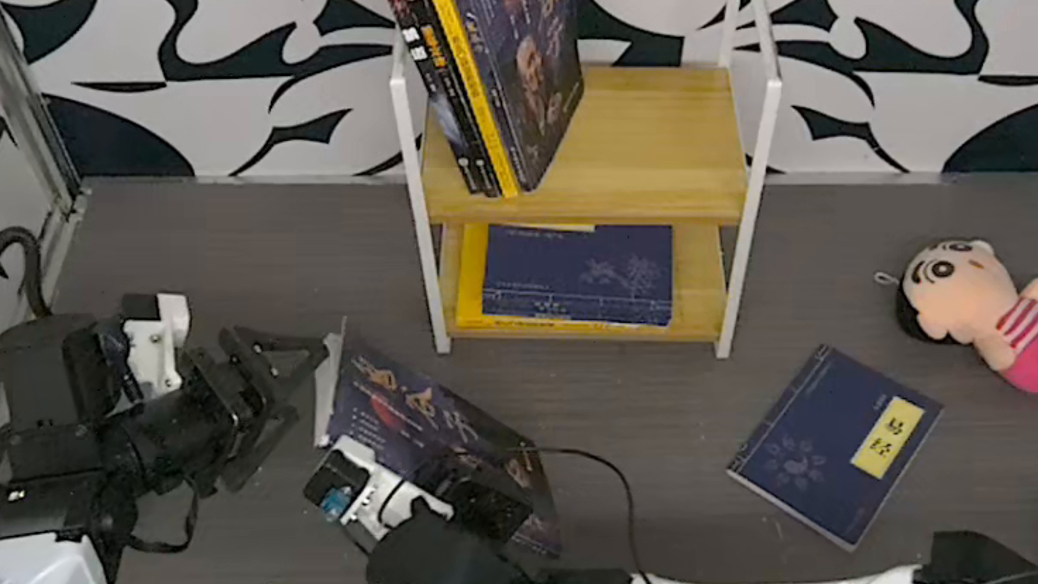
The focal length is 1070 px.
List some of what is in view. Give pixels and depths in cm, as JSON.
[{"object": "black deer antler book", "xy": [475, 154], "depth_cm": 89.9}, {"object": "yellow cartoon book on shelf", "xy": [473, 309], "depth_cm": 105.7}]
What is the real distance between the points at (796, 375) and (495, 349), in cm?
30.4
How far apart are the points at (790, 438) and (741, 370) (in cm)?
8.8
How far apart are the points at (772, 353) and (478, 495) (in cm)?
46.1
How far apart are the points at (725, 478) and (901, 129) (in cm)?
51.3
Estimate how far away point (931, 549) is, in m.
0.51
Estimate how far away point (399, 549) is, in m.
0.61
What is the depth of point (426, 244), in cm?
95.2
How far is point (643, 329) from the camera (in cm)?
104.7
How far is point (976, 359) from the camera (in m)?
1.06
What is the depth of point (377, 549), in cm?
62.1
